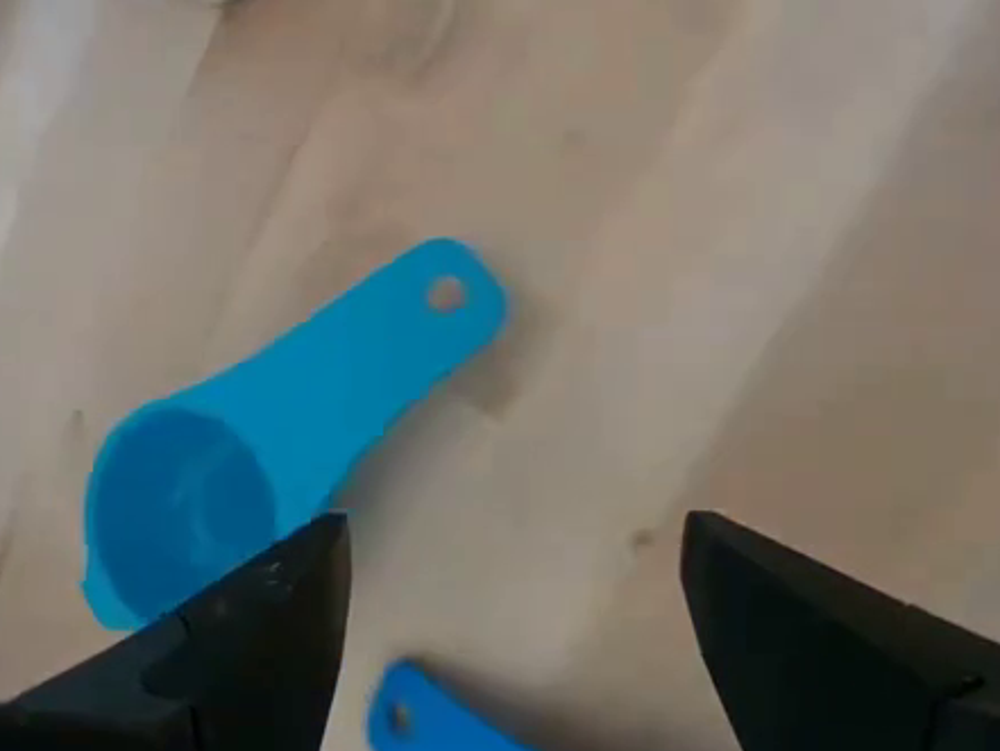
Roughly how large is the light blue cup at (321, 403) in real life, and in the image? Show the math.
Real size ≈ 13.0 cm
Edge pixels: (84, 553), (505, 288)
Apparent size = sqrt((505 - 84)^2 + (553 - 288)^2) = 497 px
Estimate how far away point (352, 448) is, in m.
0.171
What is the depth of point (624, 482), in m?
0.177
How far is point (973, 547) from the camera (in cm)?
15.1
